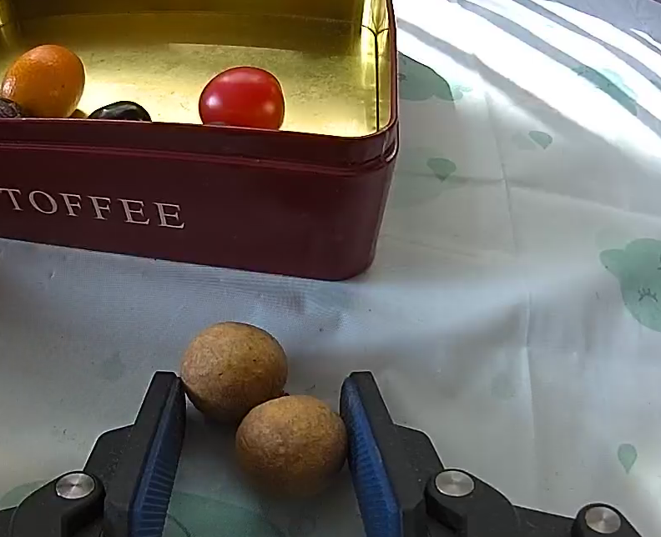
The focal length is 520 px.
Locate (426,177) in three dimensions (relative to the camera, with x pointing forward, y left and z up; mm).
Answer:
(187, -36, 34)

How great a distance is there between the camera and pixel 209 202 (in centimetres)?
13.2

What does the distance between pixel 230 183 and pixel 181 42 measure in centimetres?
15.3

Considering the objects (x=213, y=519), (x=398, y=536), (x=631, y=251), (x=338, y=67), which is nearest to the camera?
(x=398, y=536)

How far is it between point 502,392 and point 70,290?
5.09 inches

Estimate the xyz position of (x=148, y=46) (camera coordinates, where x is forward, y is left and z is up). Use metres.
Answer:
(0.235, 0.091, 0.115)

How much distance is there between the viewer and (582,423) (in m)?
0.13

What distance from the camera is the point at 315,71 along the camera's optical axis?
228mm

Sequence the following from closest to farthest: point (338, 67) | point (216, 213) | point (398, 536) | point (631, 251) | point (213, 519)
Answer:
point (398, 536)
point (213, 519)
point (216, 213)
point (631, 251)
point (338, 67)

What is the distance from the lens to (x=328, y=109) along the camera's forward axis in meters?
0.21

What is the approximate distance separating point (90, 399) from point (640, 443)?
0.517 feet

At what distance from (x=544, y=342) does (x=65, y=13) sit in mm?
306

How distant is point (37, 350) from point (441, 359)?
114 mm

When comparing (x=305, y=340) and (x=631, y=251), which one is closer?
(x=305, y=340)

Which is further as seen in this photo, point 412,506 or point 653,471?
point 653,471

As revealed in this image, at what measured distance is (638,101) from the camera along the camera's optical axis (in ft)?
0.83

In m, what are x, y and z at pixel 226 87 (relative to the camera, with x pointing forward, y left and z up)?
(0.170, 0.036, 0.064)

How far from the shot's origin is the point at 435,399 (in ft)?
0.43

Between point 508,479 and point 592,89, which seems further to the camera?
point 592,89

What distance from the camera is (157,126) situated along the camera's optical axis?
4.50 inches

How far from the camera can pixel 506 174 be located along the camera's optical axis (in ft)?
0.63

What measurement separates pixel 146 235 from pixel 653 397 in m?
0.17

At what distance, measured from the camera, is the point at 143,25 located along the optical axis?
0.816ft
